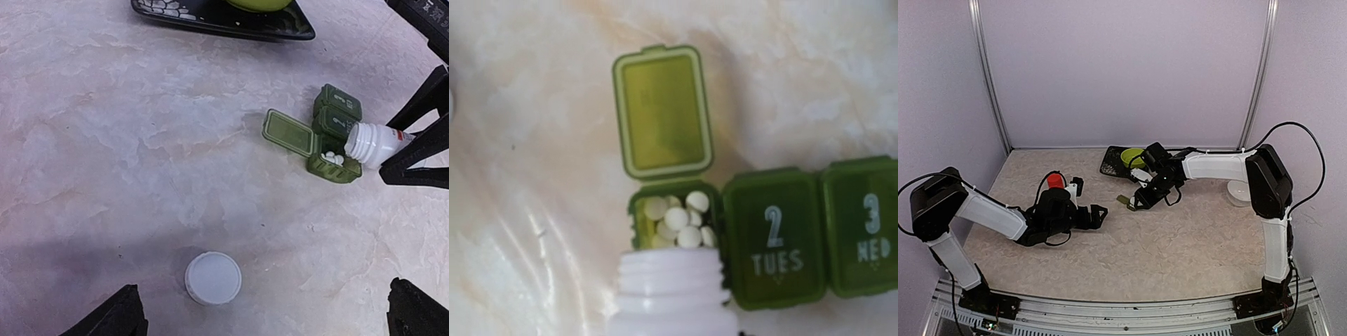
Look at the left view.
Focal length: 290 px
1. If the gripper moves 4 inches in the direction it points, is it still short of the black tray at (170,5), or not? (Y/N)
Y
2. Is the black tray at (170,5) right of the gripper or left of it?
left
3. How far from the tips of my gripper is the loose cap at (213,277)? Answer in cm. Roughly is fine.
around 6 centimeters
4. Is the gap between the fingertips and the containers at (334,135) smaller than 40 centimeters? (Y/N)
Y
